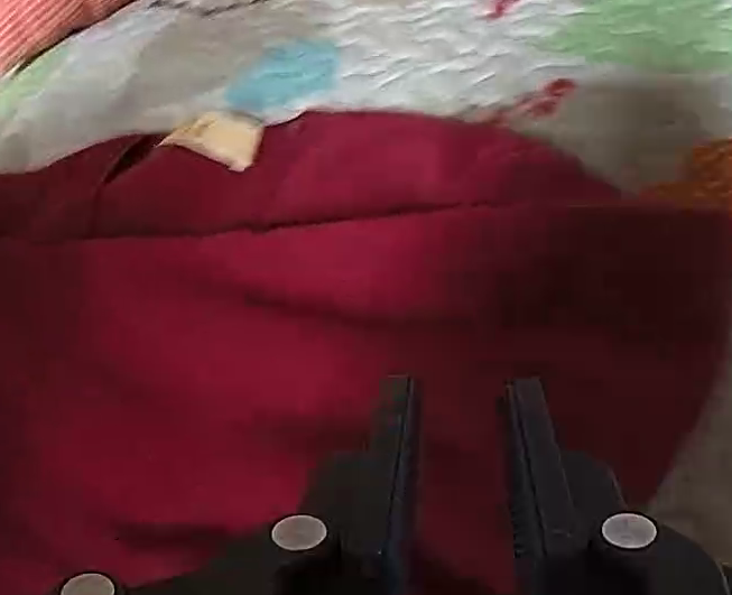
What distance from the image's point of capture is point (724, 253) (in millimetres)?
163

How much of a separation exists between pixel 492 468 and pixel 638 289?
0.059m

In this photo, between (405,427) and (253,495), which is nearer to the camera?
(405,427)

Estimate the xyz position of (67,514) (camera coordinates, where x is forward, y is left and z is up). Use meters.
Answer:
(0.192, 0.092, -0.068)

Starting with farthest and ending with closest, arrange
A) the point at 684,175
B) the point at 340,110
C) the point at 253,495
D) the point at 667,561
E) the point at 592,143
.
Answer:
the point at 340,110 → the point at 592,143 → the point at 684,175 → the point at 253,495 → the point at 667,561

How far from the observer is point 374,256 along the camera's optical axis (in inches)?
8.03

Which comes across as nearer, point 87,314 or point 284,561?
point 284,561

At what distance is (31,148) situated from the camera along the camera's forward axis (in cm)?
39.0

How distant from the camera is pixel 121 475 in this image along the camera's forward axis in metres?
0.194

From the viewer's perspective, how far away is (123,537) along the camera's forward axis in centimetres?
18.2

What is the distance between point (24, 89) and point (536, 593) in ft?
1.594

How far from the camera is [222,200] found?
0.902 ft

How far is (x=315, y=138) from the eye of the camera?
0.266m

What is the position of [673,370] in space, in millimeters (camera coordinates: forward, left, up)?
(156, -74, -19)

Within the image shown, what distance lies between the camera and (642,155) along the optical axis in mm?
213

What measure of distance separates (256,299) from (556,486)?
144mm

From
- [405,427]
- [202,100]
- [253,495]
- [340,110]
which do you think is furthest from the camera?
[202,100]

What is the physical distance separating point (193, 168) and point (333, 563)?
232mm

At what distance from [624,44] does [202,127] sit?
180 millimetres

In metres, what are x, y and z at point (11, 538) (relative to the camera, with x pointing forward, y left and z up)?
(0.195, 0.116, -0.080)

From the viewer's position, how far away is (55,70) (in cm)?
43.0

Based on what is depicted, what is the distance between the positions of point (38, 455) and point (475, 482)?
0.143 metres

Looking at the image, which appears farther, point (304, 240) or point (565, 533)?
point (304, 240)
